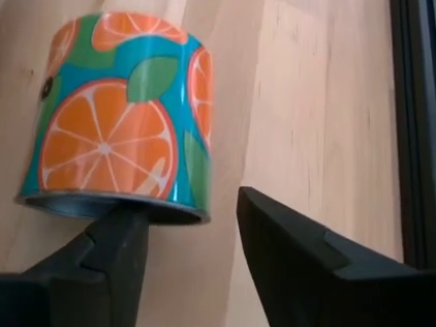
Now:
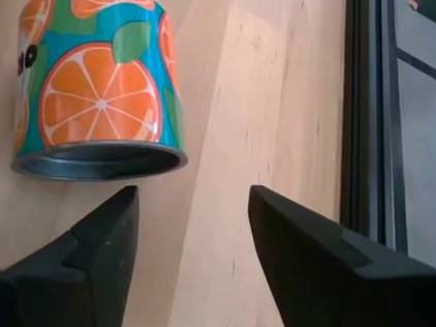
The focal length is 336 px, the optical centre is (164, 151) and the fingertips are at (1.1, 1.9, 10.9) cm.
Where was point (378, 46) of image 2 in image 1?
[432, 28]
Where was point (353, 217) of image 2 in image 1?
[418, 217]
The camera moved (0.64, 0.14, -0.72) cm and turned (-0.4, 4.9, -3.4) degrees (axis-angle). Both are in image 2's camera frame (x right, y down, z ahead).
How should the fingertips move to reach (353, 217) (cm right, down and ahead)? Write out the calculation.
Same point in image 1: (418, 217)
Lens distortion: small
Corrected for the turn = (418, 217) rotated by (0.4, -4.9, 3.4) degrees = (371, 224)
Parallax in x = 371 - 353 = 18 px
Pixels from centre = 371 - 164 = 207 px
Depth = (focal length · move right - pixels from centre · move ahead) / parallax = (336 · 0.64 - 207 · (-0.72)) / 18 = (215.04 - (-149.04)) / 18 = 364.08 / 18 = 20.2 cm
Right of the camera = (x - centre x) · depth / focal length = (353 - 164) · 20.2 / 336 = 11.4 cm
Down from the camera = (y - centre y) · depth / focal length = (217 - 151) · 20.2 / 336 = 4.0 cm
From the fingertips = (right, down, depth) - fingertips = (11.4, 4.0, 20.2) - (1.1, 1.9, 10.9) = (10.3, 2.1, 9.3) cm
Would closing now pinch that exact spot? no
